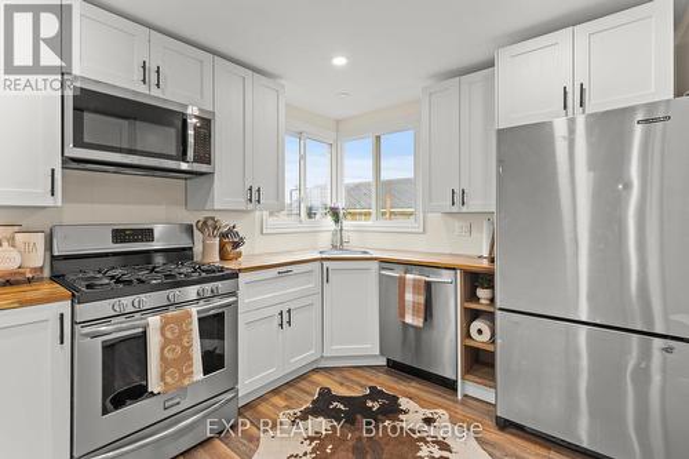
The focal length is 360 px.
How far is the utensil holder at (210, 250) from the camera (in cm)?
272.0
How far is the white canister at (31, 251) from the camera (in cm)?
189.0
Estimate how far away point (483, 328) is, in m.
2.576
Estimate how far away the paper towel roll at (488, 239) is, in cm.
281.8
